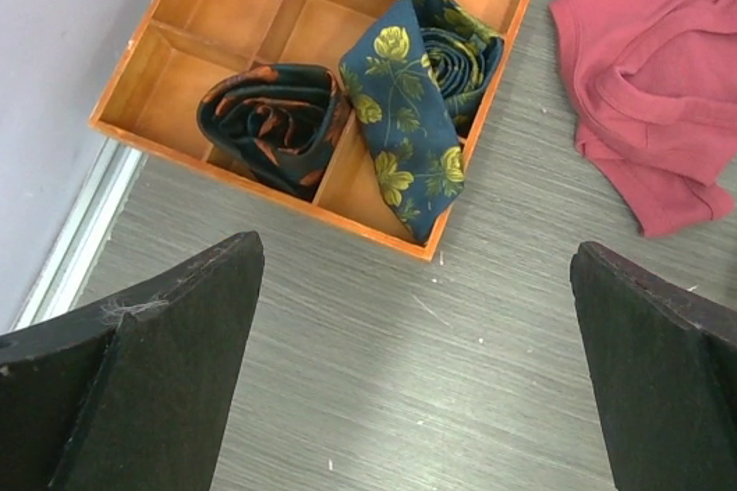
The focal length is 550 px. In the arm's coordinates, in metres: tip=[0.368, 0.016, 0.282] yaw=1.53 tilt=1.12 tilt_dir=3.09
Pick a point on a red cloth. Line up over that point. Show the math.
Red cloth: at (676, 14)
Where the gripper would land: (408, 290)
Gap right in the picture ≈ 0.205 m
Gap up in the picture ≈ 0.214 m
Picture right, in the arm's axes = (cos(yaw), sin(yaw)) = (cos(1.53), sin(1.53)) = (0.041, 0.999)
Picture up, in the arm's axes = (-sin(yaw), cos(yaw)) = (-0.999, 0.041)
Move = gap right × picture right + gap up × picture up = 0.205 × (0.041, 0.999) + 0.214 × (-0.999, 0.041) = (-0.205, 0.214) m
Target = tip + move = (0.368, 0.016) + (-0.205, 0.214) = (0.163, 0.230) m
Distance to move = √((-0.205)² + 0.214²) = 0.296 m
Lined up already (within 0.02 m)? 0.296 ≥ 0.02, so no
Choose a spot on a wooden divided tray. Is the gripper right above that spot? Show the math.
Wooden divided tray: at (236, 7)
Where the gripper would land: (408, 290)
Gap right in the picture ≈ -0.146 m
Gap up in the picture ≈ 0.225 m
Picture right, in the arm's axes = (cos(yaw), sin(yaw)) = (cos(1.53), sin(1.53)) = (0.041, 0.999)
Picture up, in the arm's axes = (-sin(yaw), cos(yaw)) = (-0.999, 0.041)
Move = gap right × picture right + gap up × picture up = -0.146 × (0.041, 0.999) + 0.225 × (-0.999, 0.041) = (-0.231, -0.137) m
Target = tip + move = (0.368, 0.016) + (-0.231, -0.137) = (0.137, -0.121) m
Distance to move = √((-0.231)² + (-0.137)²) = 0.269 m
Lined up (within 0.02 m)? 0.269 ≥ 0.02, so no
